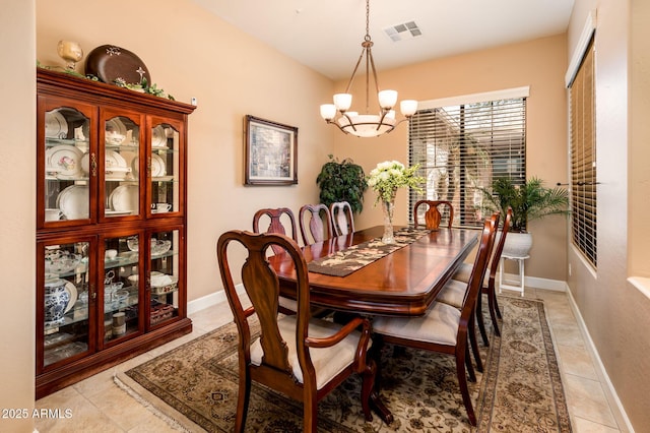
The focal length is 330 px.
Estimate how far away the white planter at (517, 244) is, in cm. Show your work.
Endpoints: (503, 244), (532, 244)
Real size: about 32.3 cm
Size in the image = 532 - 503 = 29 px
Distance = focal length * real size / size in the image = 330 * 32.3 / 29 = 367.6 cm
